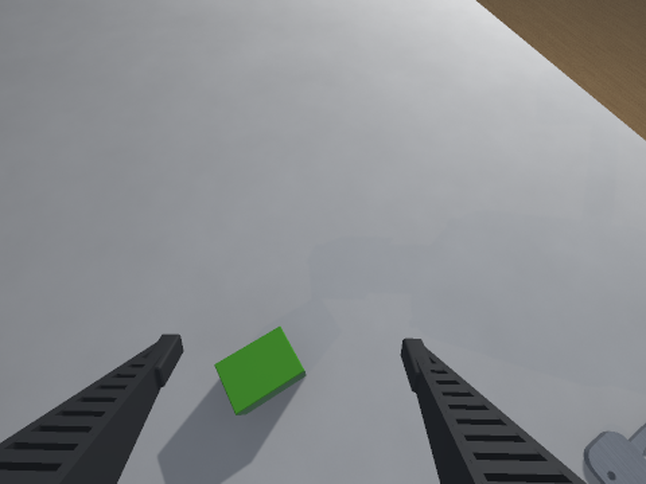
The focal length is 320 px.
Report the point-to-point distance between the key at pixel <626, 452> and the spot at <598, 473>. [cm]
About 2.0cm

Report the point-to-point distance between the spot at <43, 230> and the block at pixel <260, 371>. [cm]
About 19.7cm

Report the point-to-point distance between the spot at <69, 225> and the spot at <312, 73>. [cm]
About 24.7cm

Report the point-to-point distance between the spot at <73, 179> and the spot at <376, 245>. [cm]
About 24.2cm

I want to know how far the block at pixel <260, 371> is from the camera. [cm]
About 16.2cm

Is it the spot at <73, 179> or the spot at <598, 473> that's closer to the camera?
The spot at <598, 473>

